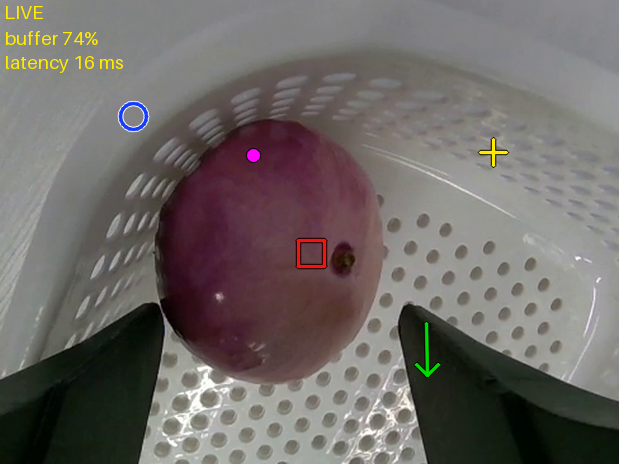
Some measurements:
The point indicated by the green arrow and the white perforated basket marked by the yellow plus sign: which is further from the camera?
The white perforated basket marked by the yellow plus sign

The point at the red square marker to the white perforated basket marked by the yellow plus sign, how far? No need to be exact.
7 centimeters

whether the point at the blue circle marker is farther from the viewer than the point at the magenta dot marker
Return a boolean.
False

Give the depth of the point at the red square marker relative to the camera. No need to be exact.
13 centimeters

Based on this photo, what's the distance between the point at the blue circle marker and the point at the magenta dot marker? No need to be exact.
4 centimeters

